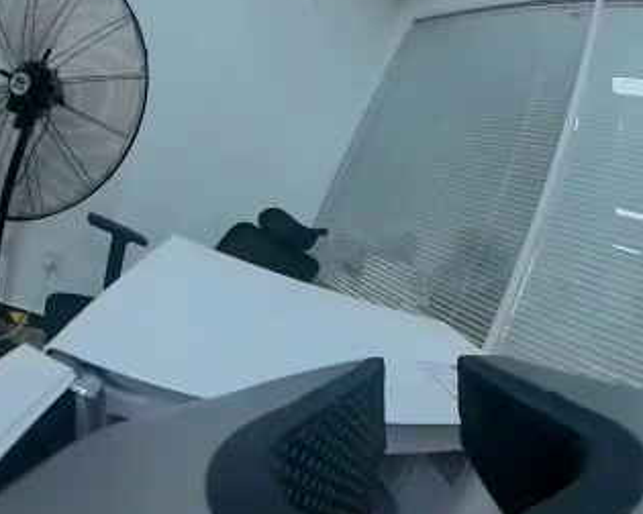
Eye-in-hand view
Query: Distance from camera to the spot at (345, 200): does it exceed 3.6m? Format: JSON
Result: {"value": false}
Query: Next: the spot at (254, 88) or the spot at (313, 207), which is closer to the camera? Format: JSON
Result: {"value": "spot at (254, 88)"}
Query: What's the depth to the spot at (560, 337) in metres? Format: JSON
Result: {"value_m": 0.69}
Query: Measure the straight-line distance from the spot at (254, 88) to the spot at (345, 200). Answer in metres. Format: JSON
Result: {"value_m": 0.72}
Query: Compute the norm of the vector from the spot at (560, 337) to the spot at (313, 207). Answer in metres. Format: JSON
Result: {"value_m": 1.32}
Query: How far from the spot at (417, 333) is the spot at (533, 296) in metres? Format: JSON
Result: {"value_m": 0.61}
